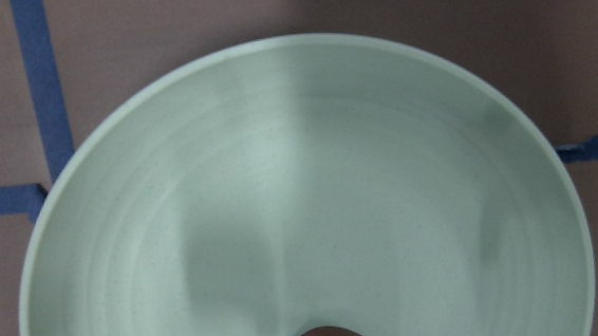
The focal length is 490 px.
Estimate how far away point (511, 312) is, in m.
0.20
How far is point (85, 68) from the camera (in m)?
0.16
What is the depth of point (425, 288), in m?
0.20
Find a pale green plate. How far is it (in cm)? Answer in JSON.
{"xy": [317, 172], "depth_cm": 17.9}
